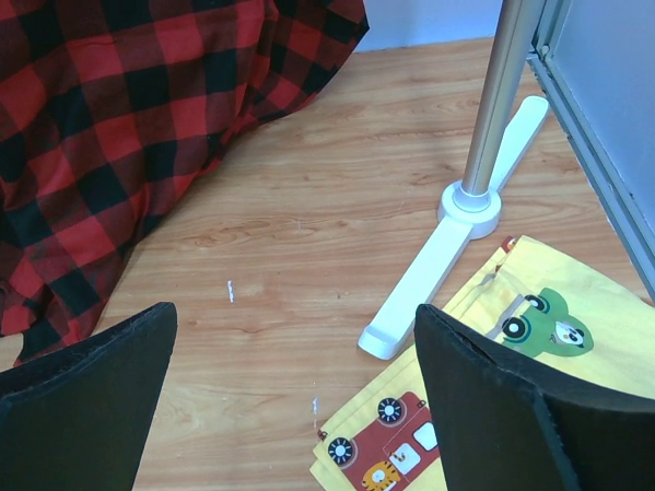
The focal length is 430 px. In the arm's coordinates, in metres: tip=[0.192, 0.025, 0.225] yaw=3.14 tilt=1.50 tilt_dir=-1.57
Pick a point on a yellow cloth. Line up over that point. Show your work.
Yellow cloth: pixel (535, 300)
Where the gripper would land: (340, 450)
Error right in the picture ≈ 0.172 m
Error up in the picture ≈ 0.112 m
Picture right, in the arm's axes = (cos(yaw), sin(yaw)) = (cos(3.14), sin(3.14)) = (-1.000, 0.002)
Picture up, in the arm's axes = (-sin(yaw), cos(yaw)) = (-0.002, -1.000)
Move = error right * picture right + error up * picture up = 0.172 * (-1.000, 0.002) + 0.112 * (-0.002, -1.000) = (-0.172, -0.112) m
Target = tip + move = (0.192, 0.025) + (-0.172, -0.112) = (0.020, -0.087) m
Length of the move = sqrt((-0.172)^2 + (-0.112)^2) = 0.205 m
Already lined up (within 0.02 m)? 0.205 >= 0.02, so no
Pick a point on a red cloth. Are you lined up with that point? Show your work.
Red cloth: pixel (104, 103)
Where the gripper would land: (340, 450)
Error right in the picture ≈ -0.195 m
Error up in the picture ≈ 0.276 m
Picture right, in the arm's axes = (cos(yaw), sin(yaw)) = (cos(3.14), sin(3.14)) = (-1.000, 0.002)
Picture up, in the arm's axes = (-sin(yaw), cos(yaw)) = (-0.002, -1.000)
Move = error right * picture right + error up * picture up = -0.195 * (-1.000, 0.002) + 0.276 * (-0.002, -1.000) = (0.194, -0.276) m
Target = tip + move = (0.192, 0.025) + (0.194, -0.276) = (0.386, -0.251) m
Length of the move = sqrt(0.194^2 + (-0.276)^2) = 0.337 m
Lined up (within 0.02 m)? 0.337 >= 0.02, so no
